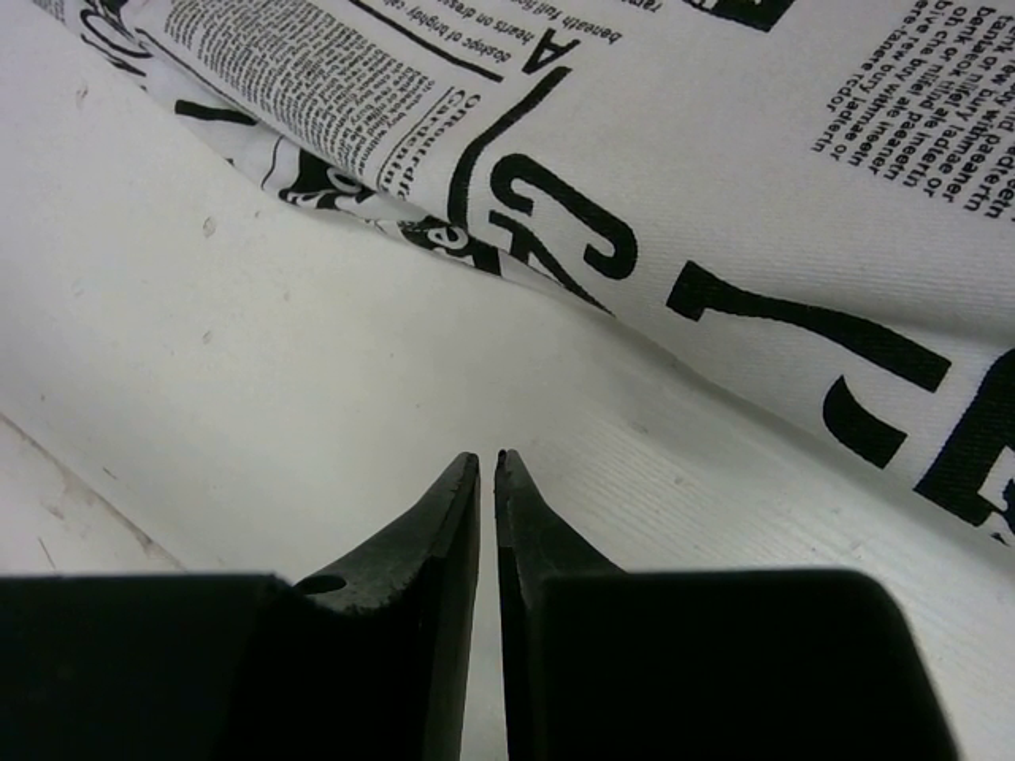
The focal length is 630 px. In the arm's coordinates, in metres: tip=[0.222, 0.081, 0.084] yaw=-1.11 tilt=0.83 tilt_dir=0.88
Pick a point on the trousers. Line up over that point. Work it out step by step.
Trousers: at (716, 173)
Where the gripper would land: (570, 420)
Offset right in the image ≈ 0.049 m
Offset up in the image ≈ 0.064 m
Image right, in the arm's axes = (cos(yaw), sin(yaw)) = (cos(-1.11), sin(-1.11)) = (0.445, -0.896)
Image up, in the arm's axes = (-sin(yaw), cos(yaw)) = (0.896, 0.445)
Move = offset right × image right + offset up × image up = 0.049 × (0.445, -0.896) + 0.064 × (0.896, 0.445) = (0.079, -0.015) m
Target = tip + move = (0.222, 0.081) + (0.079, -0.015) = (0.301, 0.066) m
Length of the move = √(0.079² + (-0.015)²) = 0.080 m
Already lined up (within 0.02 m)? 0.080 ≥ 0.02, so no
